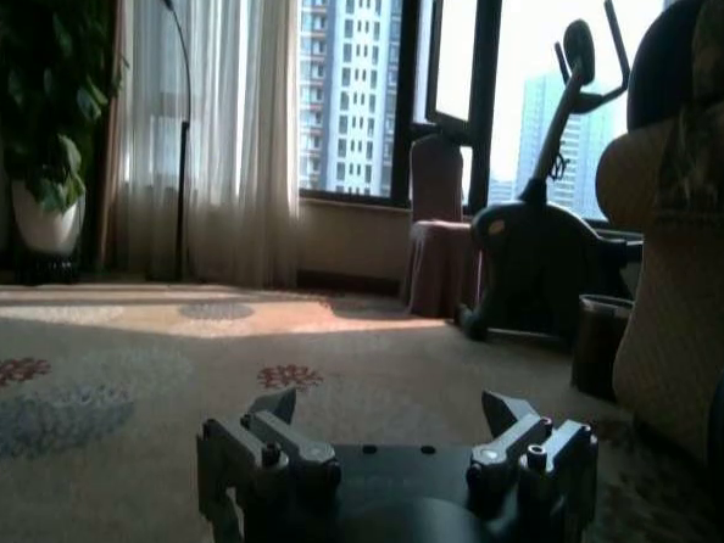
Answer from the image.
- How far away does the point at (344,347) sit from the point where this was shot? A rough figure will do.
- I'd estimate 163cm.
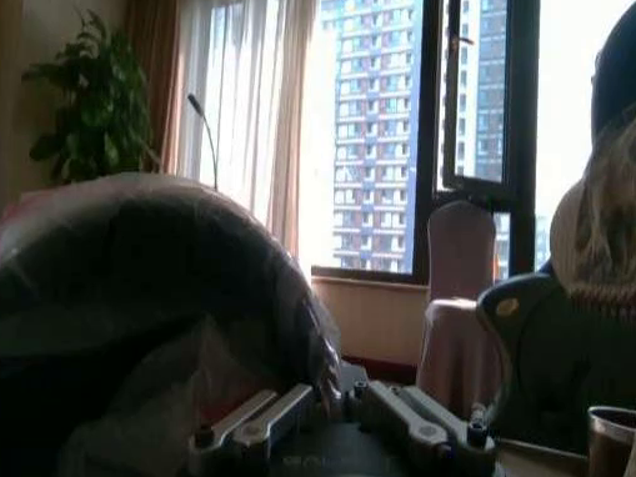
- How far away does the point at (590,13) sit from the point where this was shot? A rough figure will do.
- I'd estimate 259cm.
